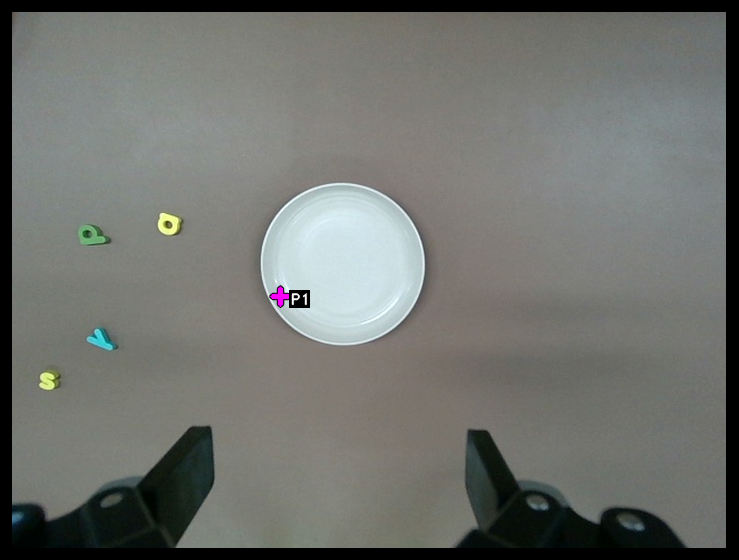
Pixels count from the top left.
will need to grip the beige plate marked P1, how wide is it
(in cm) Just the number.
20.0
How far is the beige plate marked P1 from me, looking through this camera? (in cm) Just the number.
54.1
